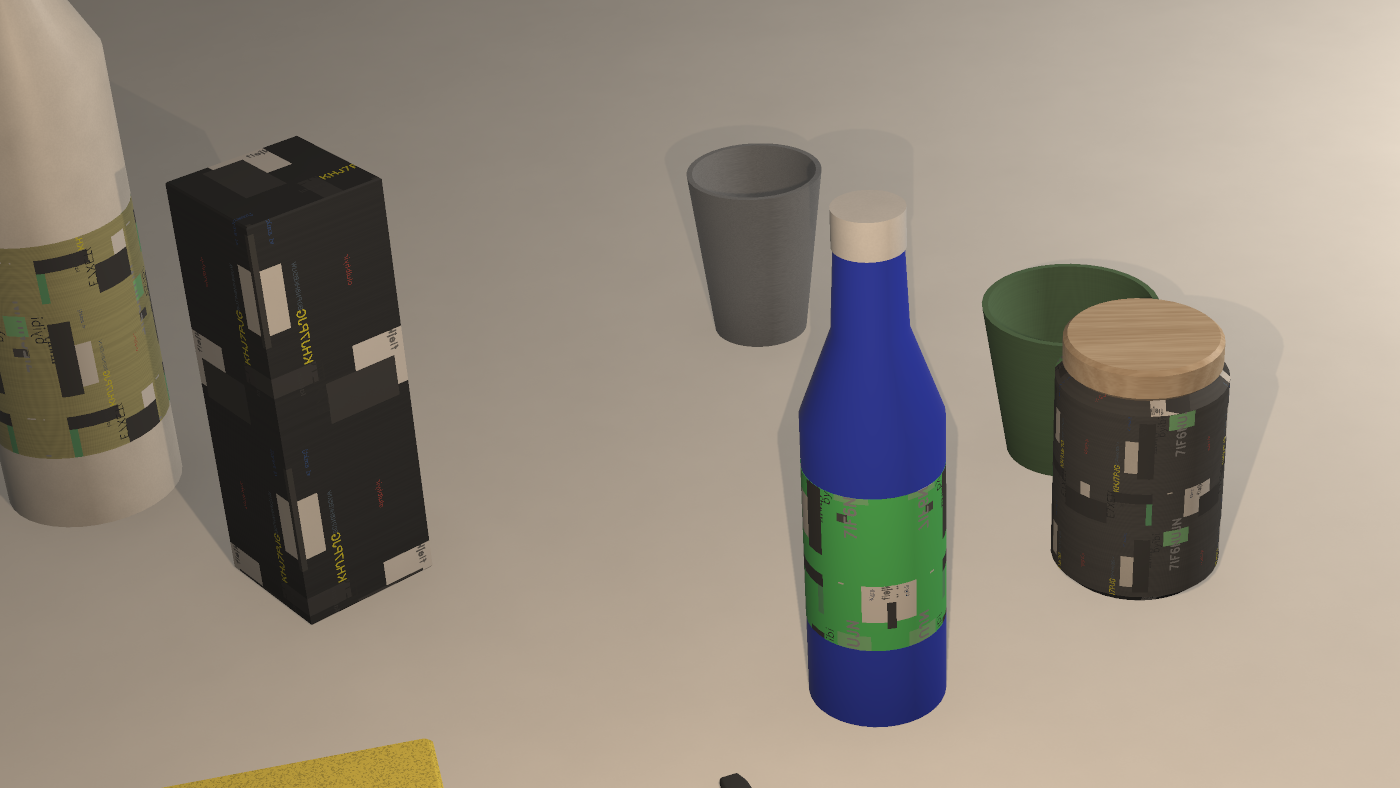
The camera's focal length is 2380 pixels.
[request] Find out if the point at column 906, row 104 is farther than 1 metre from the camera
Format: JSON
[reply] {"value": true}
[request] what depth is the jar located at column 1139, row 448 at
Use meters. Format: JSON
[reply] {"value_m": 1.039}
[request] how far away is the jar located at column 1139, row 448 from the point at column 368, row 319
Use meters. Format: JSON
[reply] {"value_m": 0.345}
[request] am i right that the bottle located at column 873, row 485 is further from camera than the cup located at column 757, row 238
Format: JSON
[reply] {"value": false}
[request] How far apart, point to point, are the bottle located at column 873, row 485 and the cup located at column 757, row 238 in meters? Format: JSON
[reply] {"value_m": 0.339}
